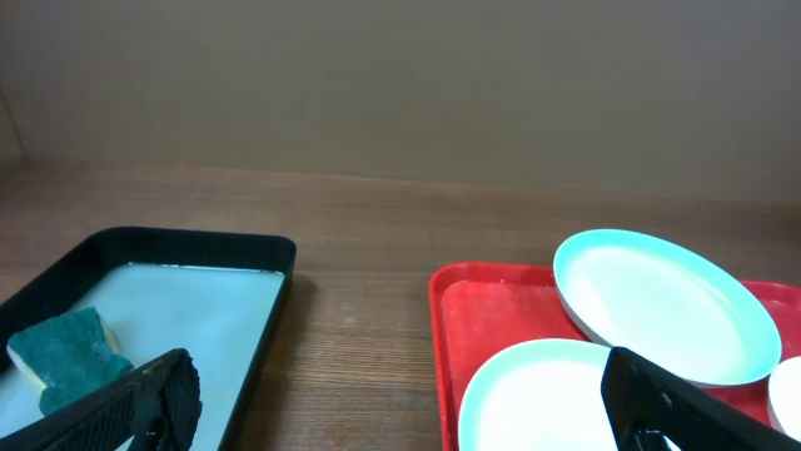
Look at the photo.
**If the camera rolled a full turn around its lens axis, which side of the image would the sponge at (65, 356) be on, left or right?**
Left

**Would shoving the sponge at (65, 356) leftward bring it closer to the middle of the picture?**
No

